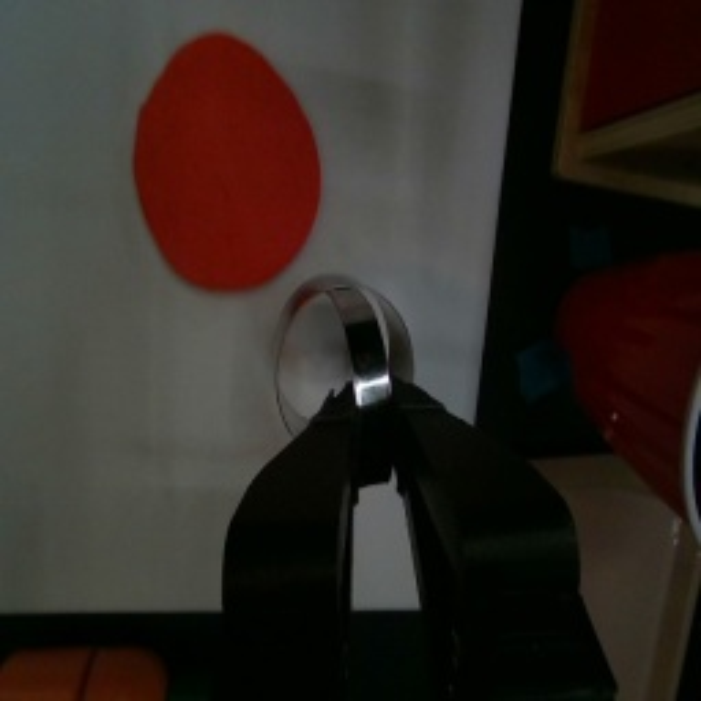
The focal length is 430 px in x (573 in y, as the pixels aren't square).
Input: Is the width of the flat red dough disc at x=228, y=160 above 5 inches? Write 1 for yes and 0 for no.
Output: 0
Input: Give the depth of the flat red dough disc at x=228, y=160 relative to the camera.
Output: 220 millimetres
